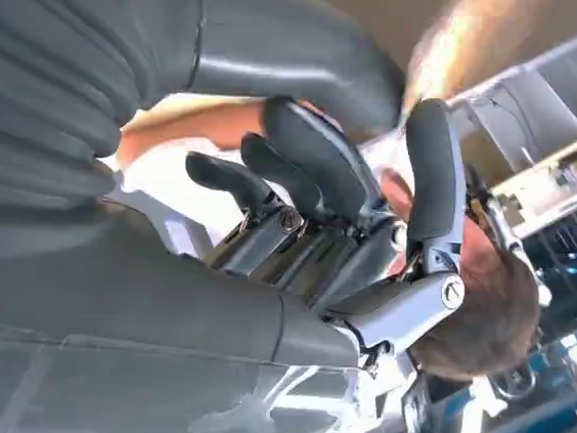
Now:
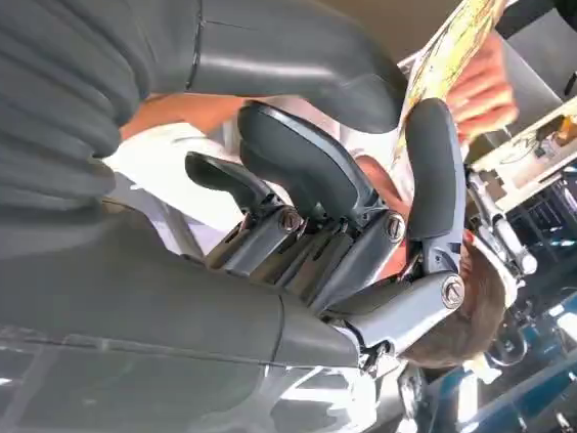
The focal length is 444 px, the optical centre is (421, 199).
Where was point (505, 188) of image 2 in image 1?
[524, 214]
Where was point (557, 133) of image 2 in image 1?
out of view
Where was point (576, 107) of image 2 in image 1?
out of view
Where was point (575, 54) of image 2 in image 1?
out of view
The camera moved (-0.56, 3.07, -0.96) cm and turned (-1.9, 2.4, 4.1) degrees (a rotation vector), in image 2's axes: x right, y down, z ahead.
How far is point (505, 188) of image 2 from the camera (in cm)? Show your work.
In image 1: (524, 214)
Lens distortion: small
Without the rotation = (524, 214) rotated by (1.9, -2.4, -4.1) degrees = (505, 193)
Shift in y = 193 - 188 = 5 px, too small to triangulate
Estimated depth ~ 287.5 cm
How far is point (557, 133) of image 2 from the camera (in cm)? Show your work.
In image 1: out of view, so can't triangulate
Estimated depth ~ 263.9 cm
